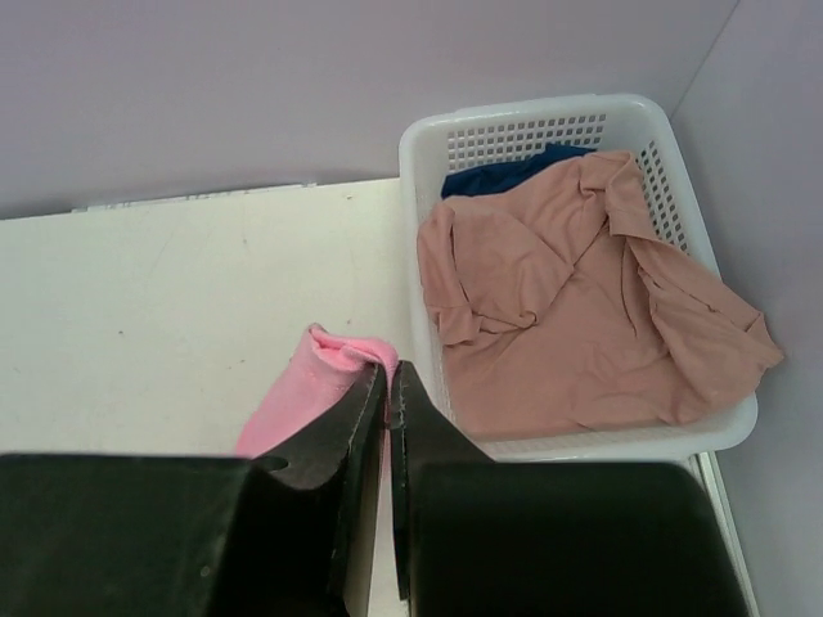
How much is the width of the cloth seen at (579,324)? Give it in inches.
approximately 9.2 in
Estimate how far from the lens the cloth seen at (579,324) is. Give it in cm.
approximately 47.8 cm
